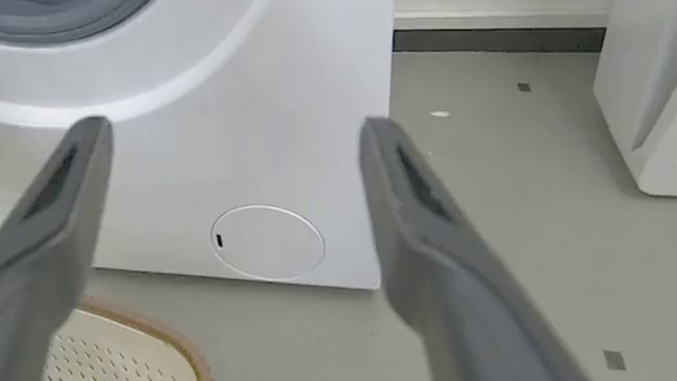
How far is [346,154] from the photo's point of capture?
1.802 feet

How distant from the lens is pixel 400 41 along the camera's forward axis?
104.4 cm

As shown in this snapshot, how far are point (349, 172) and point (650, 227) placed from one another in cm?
40.0

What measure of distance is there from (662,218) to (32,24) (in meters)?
0.708

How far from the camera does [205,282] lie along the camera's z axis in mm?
709

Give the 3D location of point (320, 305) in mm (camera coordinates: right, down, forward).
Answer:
(-22, 119, 696)

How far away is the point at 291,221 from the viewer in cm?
60.9

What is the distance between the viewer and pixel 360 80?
49.6 centimetres

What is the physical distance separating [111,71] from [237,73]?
0.118 metres

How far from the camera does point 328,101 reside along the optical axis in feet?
1.679

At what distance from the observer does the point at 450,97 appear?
0.972 m

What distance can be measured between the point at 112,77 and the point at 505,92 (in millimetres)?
637

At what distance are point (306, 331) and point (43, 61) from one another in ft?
1.228

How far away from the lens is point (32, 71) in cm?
52.1

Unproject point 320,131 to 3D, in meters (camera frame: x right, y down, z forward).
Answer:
(-0.016, -0.050, 0.533)

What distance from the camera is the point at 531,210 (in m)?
0.801

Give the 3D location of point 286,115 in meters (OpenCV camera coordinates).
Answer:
(-0.044, -0.063, 0.523)

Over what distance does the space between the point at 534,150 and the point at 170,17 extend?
56.3 centimetres
